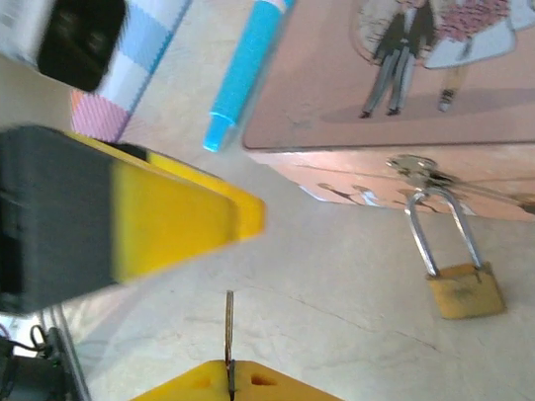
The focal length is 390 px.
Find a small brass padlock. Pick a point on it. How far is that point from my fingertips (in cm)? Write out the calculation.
Where the fingertips would meet: pixel (232, 384), depth ≈ 9.3 cm
Small brass padlock: pixel (466, 291), depth ≈ 19.5 cm
Ahead = object depth − fingertip depth = 19.5 − 9.3 = 10.2 cm
Right of the fingertips ≈ 12.0 cm
Down from the fingertips ≈ -0.8 cm
Total distance = √(ahead² + right² + down²) = √(10.2² + 12.0² + (-0.8)²) = 15.8 cm
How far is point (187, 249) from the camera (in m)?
0.116
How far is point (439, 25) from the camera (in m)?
0.182
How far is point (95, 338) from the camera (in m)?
0.516
